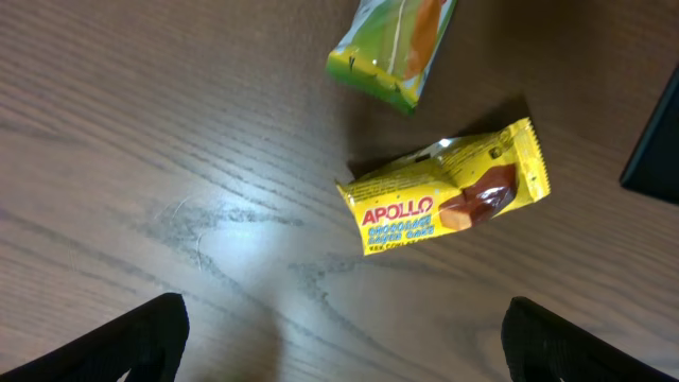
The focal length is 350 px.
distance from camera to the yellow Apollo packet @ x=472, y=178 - 18.2 centimetres.
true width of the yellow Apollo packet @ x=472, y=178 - 5.0 centimetres.
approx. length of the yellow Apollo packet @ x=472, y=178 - 10.6 centimetres.
